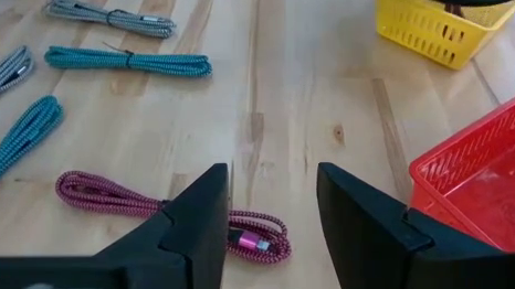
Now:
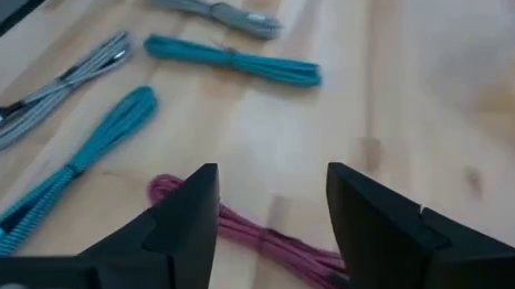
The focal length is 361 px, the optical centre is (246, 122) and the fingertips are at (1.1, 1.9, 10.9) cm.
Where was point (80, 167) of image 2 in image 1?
out of view
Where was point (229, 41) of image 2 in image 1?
[126, 44]
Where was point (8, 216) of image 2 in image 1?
out of view
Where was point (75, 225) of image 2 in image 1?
out of view
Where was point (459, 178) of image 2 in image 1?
[326, 133]
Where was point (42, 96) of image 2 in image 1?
out of view
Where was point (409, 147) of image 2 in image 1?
[287, 115]
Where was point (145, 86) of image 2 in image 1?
[48, 96]
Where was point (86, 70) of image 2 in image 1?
out of view
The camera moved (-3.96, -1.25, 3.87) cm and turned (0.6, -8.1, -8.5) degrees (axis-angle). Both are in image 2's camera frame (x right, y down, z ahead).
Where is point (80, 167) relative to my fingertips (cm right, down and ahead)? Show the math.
Match in image 1: out of view, so can't triangulate
Estimated depth ≈ 24.0 cm
Right of the camera = (x - centre x) * depth / focal length = (80 - 246) * 24.0 / 361 = -11.0 cm
Down from the camera = (y - centre y) * depth / focal length = (167 - 122) * 24.0 / 361 = 3.0 cm
From the fingertips = (right, down, depth) - fingertips = (-11.0, 3.0, 24.0) - (1.1, 1.9, 10.9) = (-12.1, 1.1, 13.1) cm
Is that point where the fingertips would close? no
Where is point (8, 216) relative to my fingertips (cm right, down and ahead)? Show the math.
Match in image 1: out of view, so can't triangulate
Estimated depth ≈ 21.3 cm
Right of the camera ≈ -14.2 cm
Down from the camera ≈ 5.7 cm
From the fingertips = (right, down, depth) - fingertips = (-14.2, 5.7, 21.3) - (1.1, 1.9, 10.9) = (-15.3, 3.8, 10.4) cm
Is that point where the fingertips would close? no
